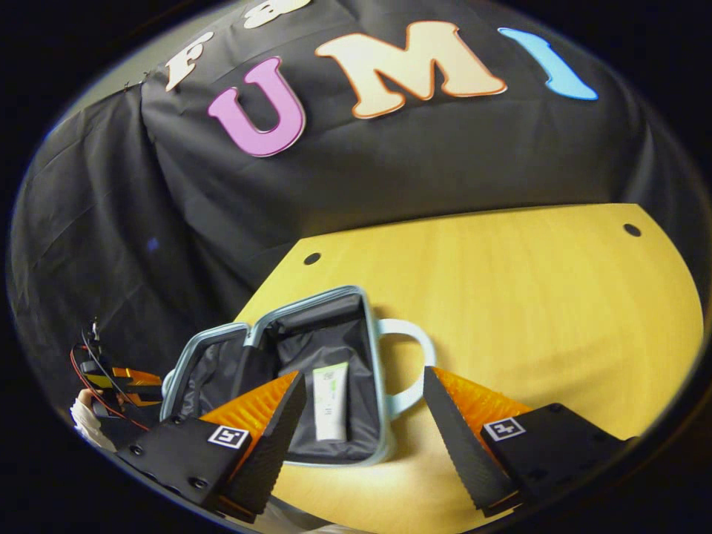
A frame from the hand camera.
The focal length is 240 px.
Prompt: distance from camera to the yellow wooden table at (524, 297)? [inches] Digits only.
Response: 12.6

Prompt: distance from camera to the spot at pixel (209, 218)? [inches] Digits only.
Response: 32.6

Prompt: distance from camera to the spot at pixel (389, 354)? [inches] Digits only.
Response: 13.4

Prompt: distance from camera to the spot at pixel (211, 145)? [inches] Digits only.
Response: 23.3

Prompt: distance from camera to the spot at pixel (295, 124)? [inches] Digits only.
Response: 19.5

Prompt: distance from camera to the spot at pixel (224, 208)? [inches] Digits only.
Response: 30.4

